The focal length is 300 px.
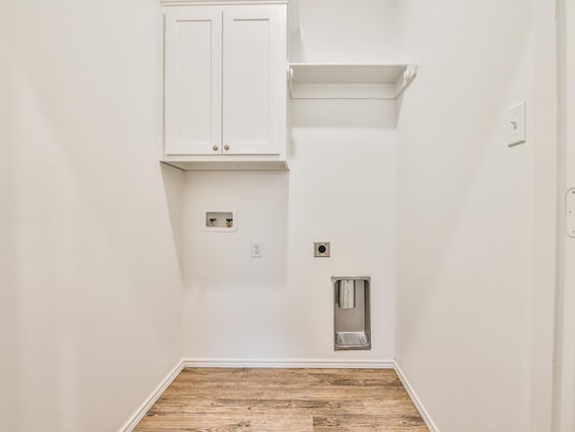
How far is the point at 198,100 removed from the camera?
1.79 metres

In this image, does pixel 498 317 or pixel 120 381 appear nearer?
pixel 498 317

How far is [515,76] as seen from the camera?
34.0 inches

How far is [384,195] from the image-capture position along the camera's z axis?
83.5 inches

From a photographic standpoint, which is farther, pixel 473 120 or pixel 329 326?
pixel 329 326

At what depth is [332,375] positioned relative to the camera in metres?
2.04

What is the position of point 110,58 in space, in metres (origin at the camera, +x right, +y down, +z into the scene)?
(-0.78, -0.70, 1.37)

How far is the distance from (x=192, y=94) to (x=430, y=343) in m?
1.89

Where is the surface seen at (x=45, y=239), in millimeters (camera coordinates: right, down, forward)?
(-818, 79, 1065)

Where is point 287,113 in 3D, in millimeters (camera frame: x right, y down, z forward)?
(4, -632, 1871)

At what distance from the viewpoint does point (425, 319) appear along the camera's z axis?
1568mm

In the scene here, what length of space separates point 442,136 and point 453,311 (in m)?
0.79

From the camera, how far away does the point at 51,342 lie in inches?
42.4

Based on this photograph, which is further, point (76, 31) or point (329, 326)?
point (329, 326)

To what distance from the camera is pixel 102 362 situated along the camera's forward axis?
1.34 meters

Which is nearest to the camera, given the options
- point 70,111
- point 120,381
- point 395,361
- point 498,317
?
point 498,317

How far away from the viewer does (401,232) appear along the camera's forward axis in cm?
199

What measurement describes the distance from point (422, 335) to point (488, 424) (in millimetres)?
605

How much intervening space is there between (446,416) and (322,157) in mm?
1616

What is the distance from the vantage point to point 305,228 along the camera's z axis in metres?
2.15

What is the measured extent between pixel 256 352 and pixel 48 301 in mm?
1435

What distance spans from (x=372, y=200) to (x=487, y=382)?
1307mm

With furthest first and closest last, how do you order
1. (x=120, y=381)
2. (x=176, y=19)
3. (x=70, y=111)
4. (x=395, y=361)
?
1. (x=395, y=361)
2. (x=176, y=19)
3. (x=120, y=381)
4. (x=70, y=111)
